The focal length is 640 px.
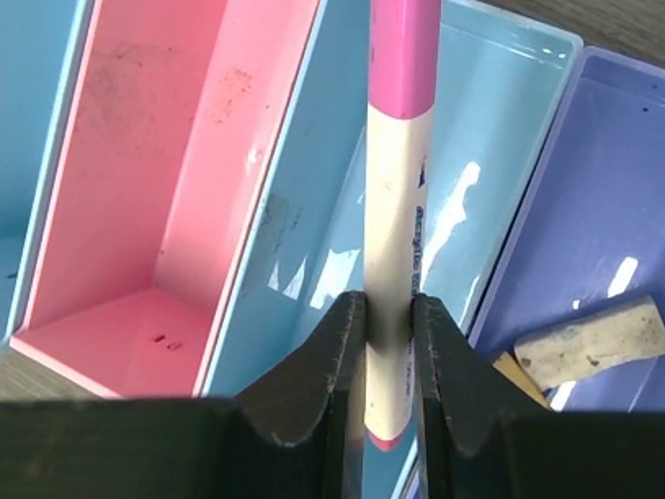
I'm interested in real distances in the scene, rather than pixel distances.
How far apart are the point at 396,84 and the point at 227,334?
123 mm

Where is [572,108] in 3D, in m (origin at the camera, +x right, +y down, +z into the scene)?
(0.088, -0.052, 0.225)

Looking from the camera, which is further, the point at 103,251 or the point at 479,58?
the point at 103,251

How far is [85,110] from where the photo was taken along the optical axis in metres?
0.222

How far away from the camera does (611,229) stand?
0.228 metres

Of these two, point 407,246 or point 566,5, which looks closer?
point 407,246

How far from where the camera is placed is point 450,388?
8.8 centimetres

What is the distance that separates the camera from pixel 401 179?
4.88 inches

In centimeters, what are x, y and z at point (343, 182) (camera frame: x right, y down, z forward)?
(0.5, -2.7, 25.8)

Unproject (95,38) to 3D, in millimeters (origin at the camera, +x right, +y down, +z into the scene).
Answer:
(-76, -68, 212)

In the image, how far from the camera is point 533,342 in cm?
23.6

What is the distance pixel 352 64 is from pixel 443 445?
173 mm

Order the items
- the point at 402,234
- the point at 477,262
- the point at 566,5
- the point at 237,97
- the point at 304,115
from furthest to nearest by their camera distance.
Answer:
the point at 237,97 → the point at 477,262 → the point at 566,5 → the point at 304,115 → the point at 402,234

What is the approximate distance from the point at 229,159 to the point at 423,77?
0.175 m

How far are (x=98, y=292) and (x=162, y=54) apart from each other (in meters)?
0.099

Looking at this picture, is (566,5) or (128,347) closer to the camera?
(566,5)

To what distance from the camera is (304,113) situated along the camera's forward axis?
198 mm

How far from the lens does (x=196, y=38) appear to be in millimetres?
259

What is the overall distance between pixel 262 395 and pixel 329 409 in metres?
0.011

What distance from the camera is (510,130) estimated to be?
23.6cm

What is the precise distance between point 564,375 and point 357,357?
0.155m

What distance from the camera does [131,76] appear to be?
0.235 metres

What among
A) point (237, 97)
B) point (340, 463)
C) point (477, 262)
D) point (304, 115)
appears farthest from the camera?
point (237, 97)
